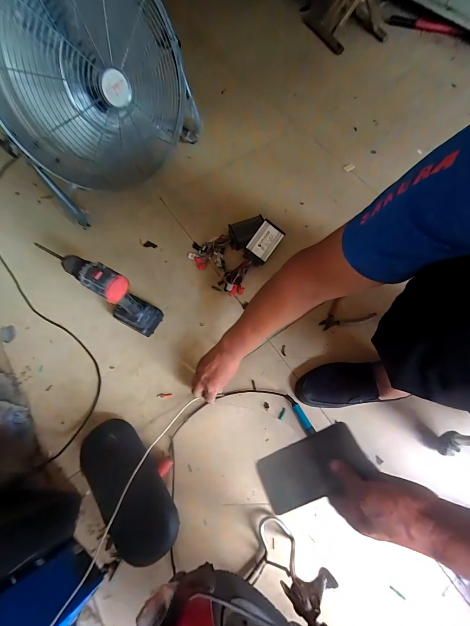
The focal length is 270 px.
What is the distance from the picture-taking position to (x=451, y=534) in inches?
10.79

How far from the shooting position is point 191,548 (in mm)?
546

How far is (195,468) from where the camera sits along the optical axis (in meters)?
0.60

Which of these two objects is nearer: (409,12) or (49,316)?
(49,316)

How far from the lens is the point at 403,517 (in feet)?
0.95

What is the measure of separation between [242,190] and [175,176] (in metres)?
0.26

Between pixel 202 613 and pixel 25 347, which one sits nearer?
pixel 202 613

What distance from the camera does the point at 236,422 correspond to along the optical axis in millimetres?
637

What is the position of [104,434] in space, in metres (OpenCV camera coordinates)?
(-0.285, 0.265, 0.577)

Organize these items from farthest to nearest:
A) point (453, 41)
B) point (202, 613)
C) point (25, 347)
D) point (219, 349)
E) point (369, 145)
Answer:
point (453, 41)
point (369, 145)
point (25, 347)
point (219, 349)
point (202, 613)

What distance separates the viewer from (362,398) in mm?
579

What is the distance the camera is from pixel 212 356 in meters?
0.59

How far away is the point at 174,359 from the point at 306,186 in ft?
2.82

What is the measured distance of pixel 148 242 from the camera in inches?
31.77

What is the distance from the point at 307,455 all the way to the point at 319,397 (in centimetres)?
21.2

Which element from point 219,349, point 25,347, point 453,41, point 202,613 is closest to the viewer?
point 202,613

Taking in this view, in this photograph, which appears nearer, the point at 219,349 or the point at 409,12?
the point at 219,349

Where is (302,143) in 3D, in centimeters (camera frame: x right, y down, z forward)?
(24.0, -60.5, 94.4)

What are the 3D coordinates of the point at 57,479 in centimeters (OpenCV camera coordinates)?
(-40.3, 38.0, 60.3)

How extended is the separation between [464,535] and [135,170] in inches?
39.88

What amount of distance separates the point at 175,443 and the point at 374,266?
56.5 centimetres

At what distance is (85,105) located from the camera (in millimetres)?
606

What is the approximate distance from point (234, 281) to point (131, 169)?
470 mm
